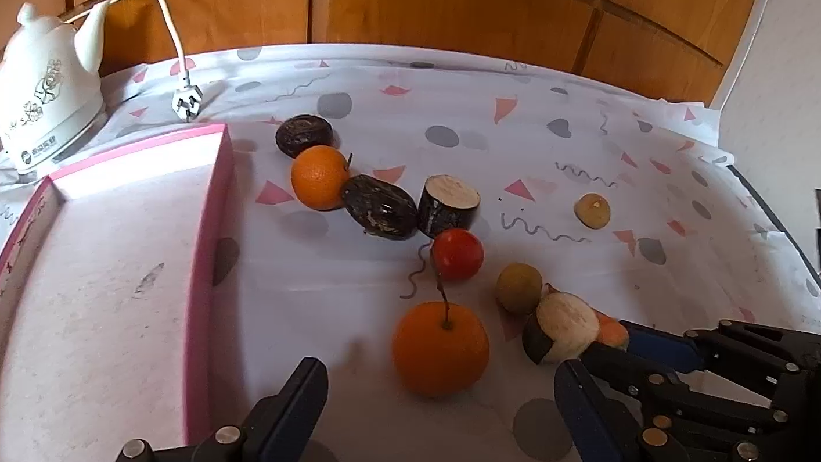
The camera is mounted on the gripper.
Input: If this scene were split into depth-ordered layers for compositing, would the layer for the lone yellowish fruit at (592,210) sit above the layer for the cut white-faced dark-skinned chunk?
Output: No
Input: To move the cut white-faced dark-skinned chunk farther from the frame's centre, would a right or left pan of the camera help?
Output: Left
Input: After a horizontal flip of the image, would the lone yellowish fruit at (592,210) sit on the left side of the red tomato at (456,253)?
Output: Yes
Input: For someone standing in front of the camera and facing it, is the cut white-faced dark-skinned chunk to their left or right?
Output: Left
